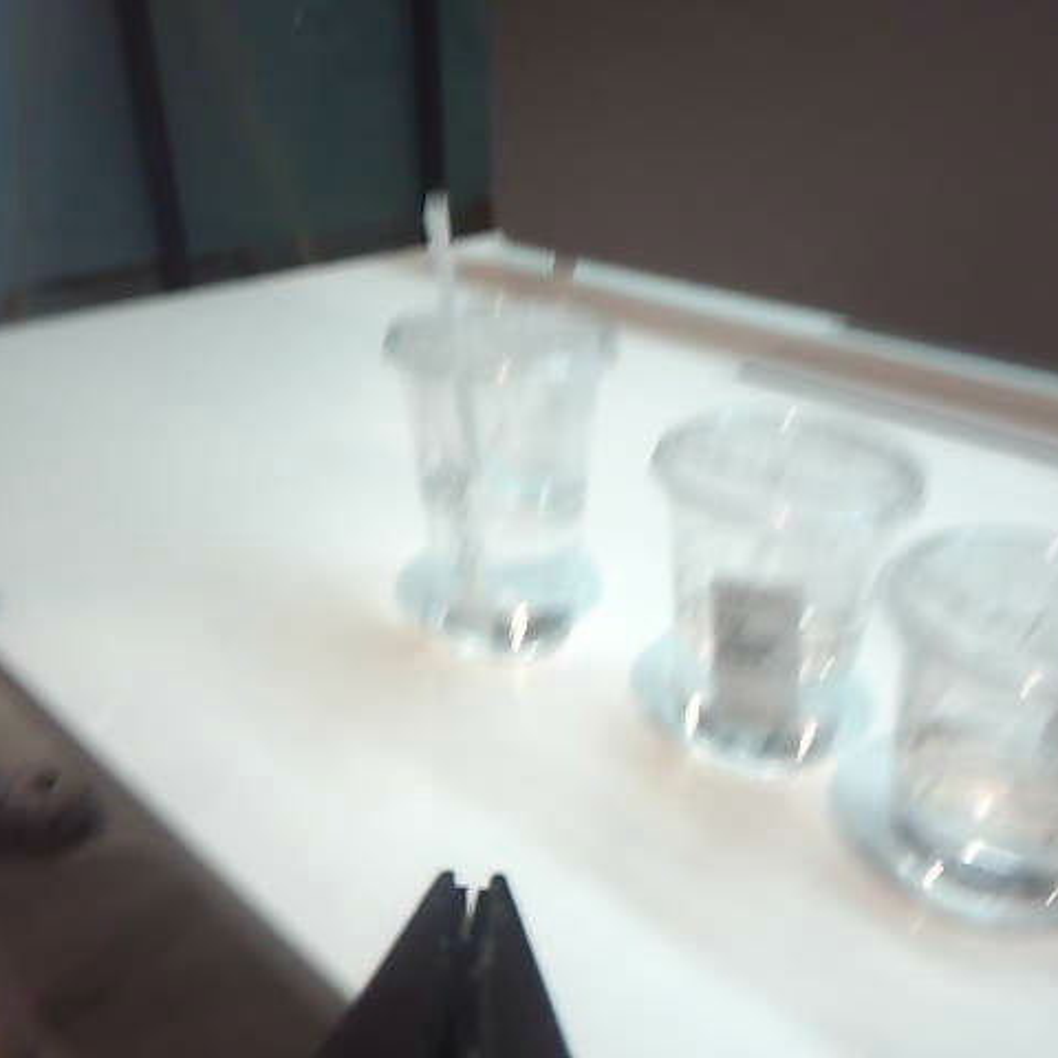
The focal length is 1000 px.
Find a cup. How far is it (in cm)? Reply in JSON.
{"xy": [503, 375], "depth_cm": 37.7}
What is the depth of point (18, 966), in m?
1.153
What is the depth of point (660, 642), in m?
0.467
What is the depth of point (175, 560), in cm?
52.7
